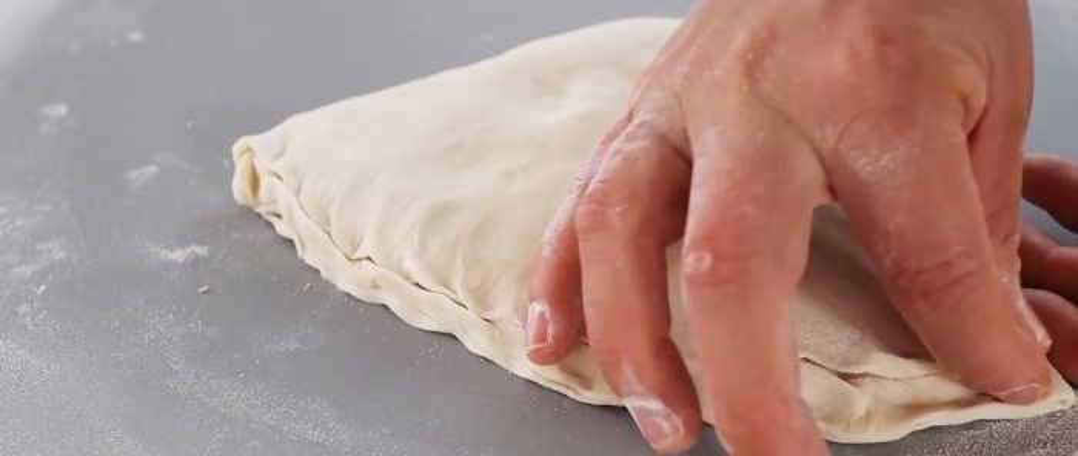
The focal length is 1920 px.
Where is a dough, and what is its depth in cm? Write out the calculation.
Position in the image: (498, 191)
Opposite edges: (251, 136), (1064, 407)
Size in pixels = √((1064 - 251)² + (407 - 136)²) = 857 px
True size ≈ 18.0 cm
Depth = focal length · true size / size in pixels = 1920 · 18.0 / 857 = 40.3 cm
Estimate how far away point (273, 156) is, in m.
0.429
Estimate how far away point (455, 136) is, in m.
0.418
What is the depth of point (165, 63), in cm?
51.0
